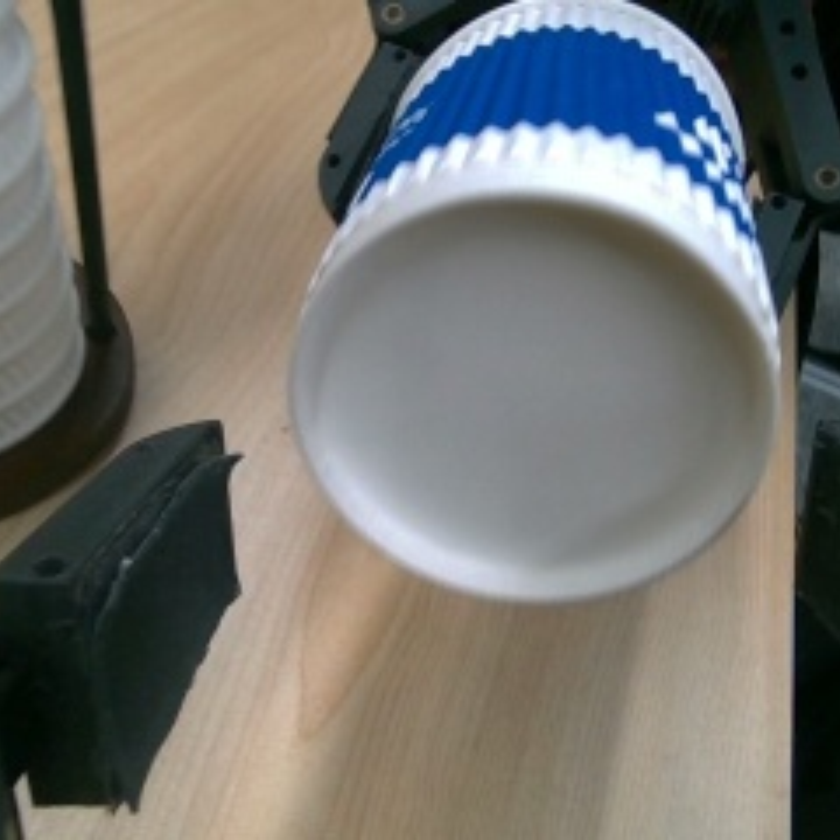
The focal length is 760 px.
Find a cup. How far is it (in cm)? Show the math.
Pixel: (533, 369)
Edge pixels: (306, 301), (768, 301)
Size in pixels = 768 - 306 = 462 px
Physical size ~ 4.8 cm
Depth = focal length * physical size / size in pixels = 760 * 4.8 / 462 = 7.9 cm
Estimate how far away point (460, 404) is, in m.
0.087
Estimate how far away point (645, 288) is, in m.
0.077
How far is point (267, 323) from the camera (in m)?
0.269
